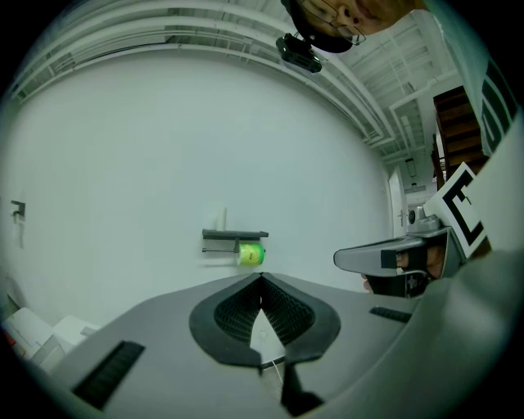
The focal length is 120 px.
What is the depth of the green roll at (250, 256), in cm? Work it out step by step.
Physical size ≈ 9.1 cm
Opposite edges: (250, 265), (251, 243)
Size in pixels = √((251 - 250)² + (265 - 243)²) = 22 px
Depth = focal length · physical size / size in pixels = 120 · 9.1 / 22 = 49.6 cm
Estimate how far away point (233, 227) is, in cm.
58.9
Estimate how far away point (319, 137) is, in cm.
100.4
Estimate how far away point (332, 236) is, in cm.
90.6
